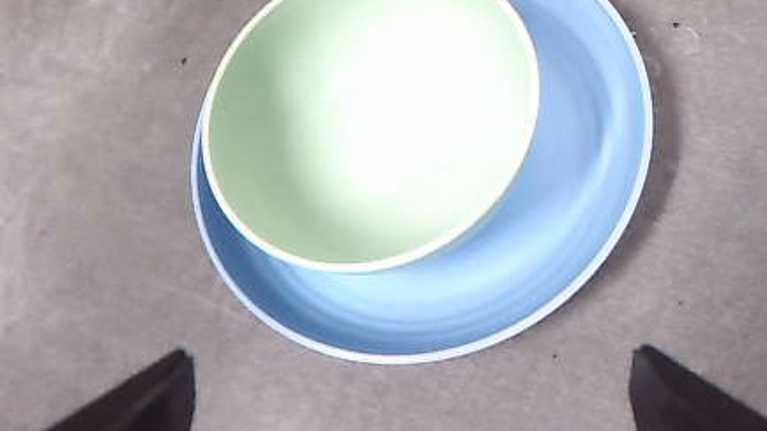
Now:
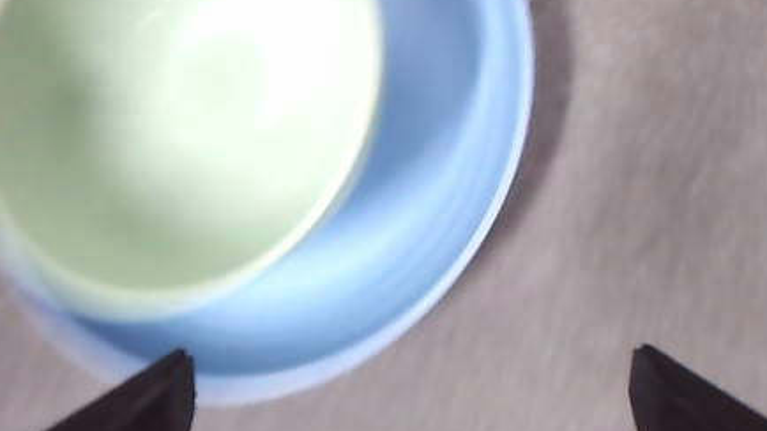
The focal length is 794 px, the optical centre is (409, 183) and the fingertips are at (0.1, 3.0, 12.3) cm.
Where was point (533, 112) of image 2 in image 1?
[647, 179]
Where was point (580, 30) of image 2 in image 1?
[688, 123]
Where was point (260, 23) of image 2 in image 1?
[426, 87]
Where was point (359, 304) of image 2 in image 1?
[481, 311]
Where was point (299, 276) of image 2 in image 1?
[427, 285]
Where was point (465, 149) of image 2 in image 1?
[585, 202]
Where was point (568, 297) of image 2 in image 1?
[662, 333]
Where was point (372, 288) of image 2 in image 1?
[494, 299]
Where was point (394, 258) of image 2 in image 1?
[515, 280]
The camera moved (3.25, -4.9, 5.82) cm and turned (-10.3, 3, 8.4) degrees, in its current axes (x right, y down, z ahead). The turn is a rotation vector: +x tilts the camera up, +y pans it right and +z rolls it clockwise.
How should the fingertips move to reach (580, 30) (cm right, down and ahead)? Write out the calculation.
In image 1: (688, 123)
Lens distortion: small
Corrected for the turn = (688, 123) rotated by (10.3, -3, -8.4) degrees = (628, -60)
Shift in y = -60 − 30 = -90 px
Pixels from centre = -60 − 183 = -243 px
Depth = (focal length × move down − pixels from centre × move ahead) / shift = (794 × (-4.9) − (-243) × 5.82) / (-90) = (-3890.6 − (-1414.26)) / (-90) = -2476.34 / (-90) = 27.5 cm
Right of the camera = (x − centre x) × depth / focal length = (580 − 409) × 27.5 / 794 = 5.9 cm
Down from the camera = (y − centre y) × depth / focal length = (30 − 183) × 27.5 / 794 = -5.3 cm
Offset = (right, down, depth) − fingertips = (5.9, -5.3, 27.5) − (0.1, 3.0, 12.3) = (5.8, -8.3, 15.2) cm
Would the fingertips close on that exact spot? no
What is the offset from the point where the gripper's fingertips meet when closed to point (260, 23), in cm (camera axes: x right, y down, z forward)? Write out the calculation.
In image 1: (426, 87)
Lens distortion: small
Corrected for the turn = (426, 87) rotated by (10.3, -3, -8.4) degrees = (359, -61)
Shift in x = 359 − 260 = 99 px
Pixels from centre = 359 − 409 = -50 px
Depth = (focal length × move right − pixels from centre × move ahead) / shift = (794 × 3.25 − (-50) × 5.82) / 99 = (2580.5 − (-291)) / 99 = 2871.5 / 99 = 29.0 cm
Right of the camera = (x − centre x) × depth / focal length = (260 − 409) × 29.0 / 794 = -5.4 cm
Down from the camera = (y − centre y) × depth / focal length = (23 − 183) × 29.0 / 794 = -5.8 cm
Offset = (right, down, depth) − fingertips = (-5.4, -5.8, 29.0) − (0.1, 3.0, 12.3) = (-5.5, -8.8, 16.7) cm
Would the fingertips close on that exact spot? no
